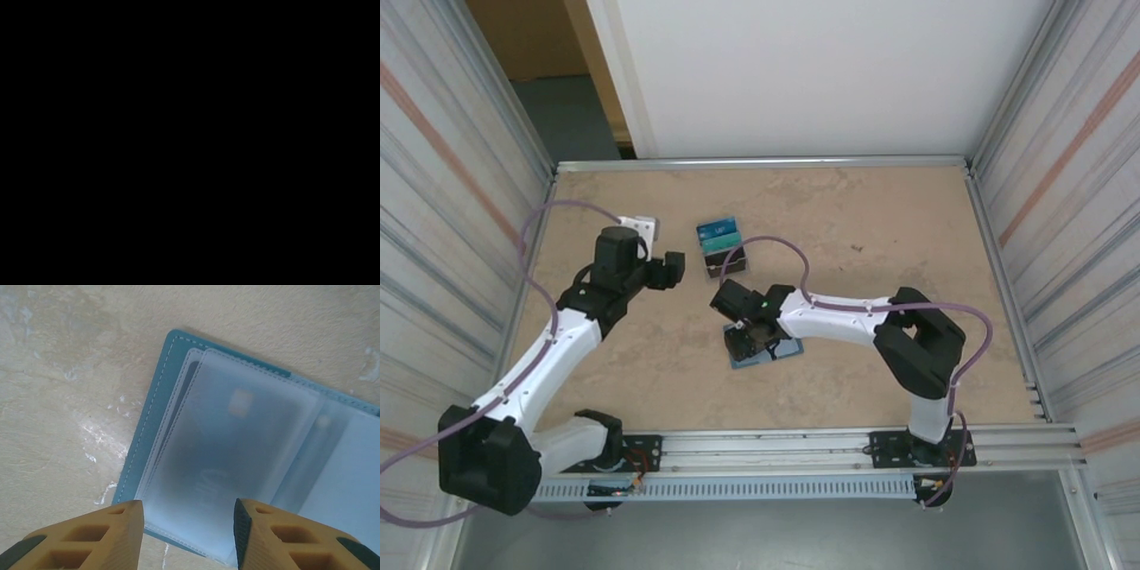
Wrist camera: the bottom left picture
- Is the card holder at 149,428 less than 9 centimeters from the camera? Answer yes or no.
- no
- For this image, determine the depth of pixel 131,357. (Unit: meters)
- 0.116 meters
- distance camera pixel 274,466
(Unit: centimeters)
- 10.9 centimeters
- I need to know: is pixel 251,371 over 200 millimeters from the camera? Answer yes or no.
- no
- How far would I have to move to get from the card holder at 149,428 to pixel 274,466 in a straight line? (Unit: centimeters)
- 6.3 centimeters
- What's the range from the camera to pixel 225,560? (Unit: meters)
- 0.128 meters
